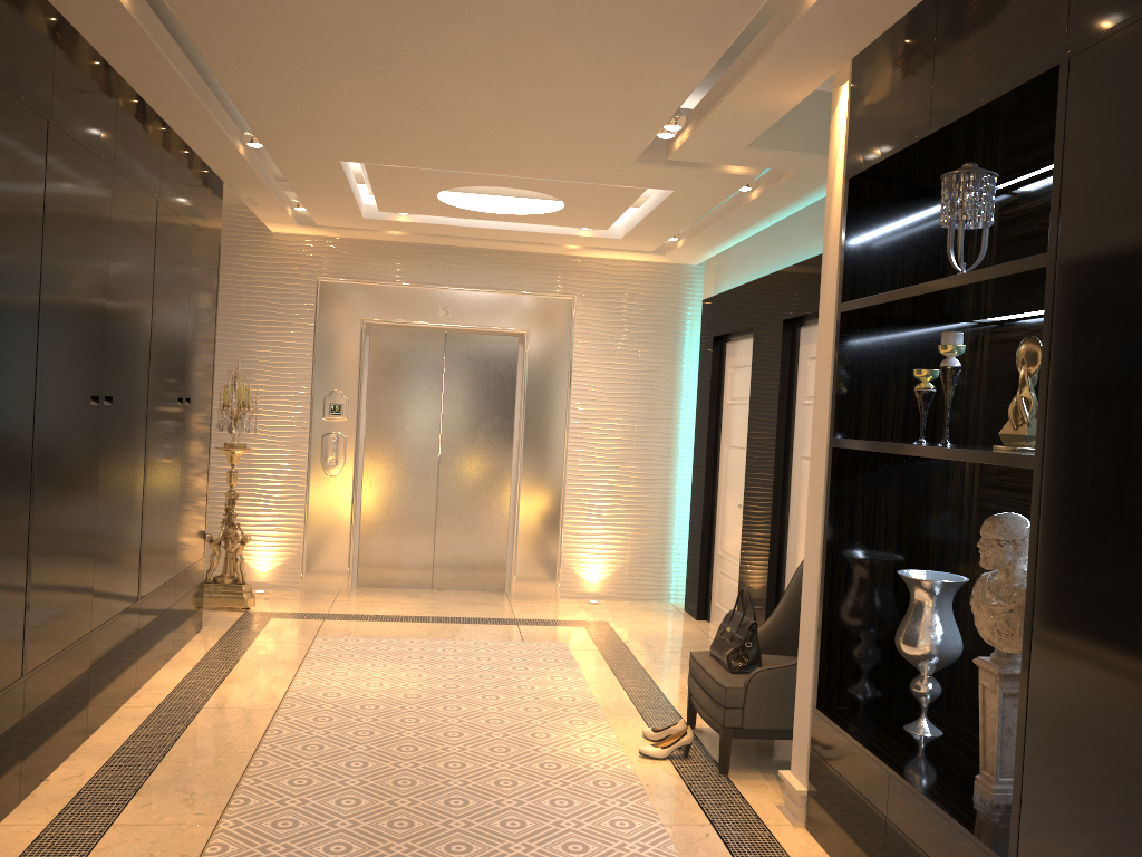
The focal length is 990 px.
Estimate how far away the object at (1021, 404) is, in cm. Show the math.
Endpoints: (1036, 337), (1010, 451)
Real span ≈ 32.1 cm
Span in the image = √((1036 - 1010)² + (451 - 337)²) = 117 px
Depth = focal length × real span / span in the image = 990 × 32.1 / 117 = 271.6 cm
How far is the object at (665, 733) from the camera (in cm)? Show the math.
Endpoints: (643, 738), (687, 727)
Real span ≈ 20.2 cm
Span in the image = √((687 - 643)² + (738 - 727)²) = 45 px
Depth = focal length × real span / span in the image = 990 × 20.2 / 45 = 444.4 cm
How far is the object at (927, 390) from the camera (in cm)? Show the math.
Endpoints: (943, 331), (925, 444)
Real span ≈ 36.0 cm
Span in the image = √((943 - 925)² + (444 - 331)²) = 114 px
Depth = focal length × real span / span in the image = 990 × 36.0 / 114 = 312.6 cm
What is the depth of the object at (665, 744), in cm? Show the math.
Endpoints: (640, 754), (693, 733)
Real span ≈ 24.3 cm
Span in the image = √((693 - 640)² + (754 - 733)²) = 57 px
Depth = focal length × real span / span in the image = 990 × 24.3 / 57 = 422.1 cm
